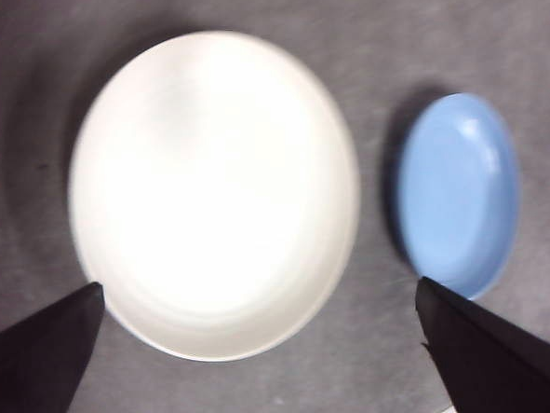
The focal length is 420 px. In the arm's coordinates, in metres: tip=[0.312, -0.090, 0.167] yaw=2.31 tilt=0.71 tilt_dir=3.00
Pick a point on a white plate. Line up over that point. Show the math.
White plate: pixel (214, 189)
Spot straight below the gripper: (127, 256)
Offset right in the image ≈ 0.058 m
Offset up in the image ≈ 0.041 m
Image right, in the arm's axes = (cos(yaw), sin(yaw)) = (cos(2.31), sin(2.31)) = (-0.674, 0.739)
Image up, in the arm's axes = (-sin(yaw), cos(yaw)) = (-0.739, -0.674)
Move = offset right × image right + offset up × image up = 0.058 × (-0.674, 0.739) + 0.041 × (-0.739, -0.674) = (-0.069, 0.015) m
Target = tip + move = (0.312, -0.090) + (-0.069, 0.015) = (0.243, -0.075) m
Distance to move = √((-0.069)² + 0.015²) = 0.071 m
Lined up to begin with (within 0.02 m)? 0.071 ≥ 0.02, so no
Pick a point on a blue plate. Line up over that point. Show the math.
Blue plate: pixel (458, 186)
Spot straight below the gripper: (127, 256)
Offset right in the image ≈ 0.334 m
Offset up in the image ≈ 0.052 m
Image right, in the arm's axes = (cos(yaw), sin(yaw)) = (cos(2.31), sin(2.31)) = (-0.674, 0.739)
Image up, in the arm's axes = (-sin(yaw), cos(yaw)) = (-0.739, -0.674)
Move = offset right × image right + offset up × image up = 0.334 × (-0.674, 0.739) + 0.052 × (-0.739, -0.674) = (-0.264, 0.212) m
Target = tip + move = (0.312, -0.090) + (-0.264, 0.212) = (0.048, 0.122) m
Distance to move = √((-0.264)² + 0.212²) = 0.339 m
Lined up to begin with (within 0.02 m)? 0.339 ≥ 0.02, so no
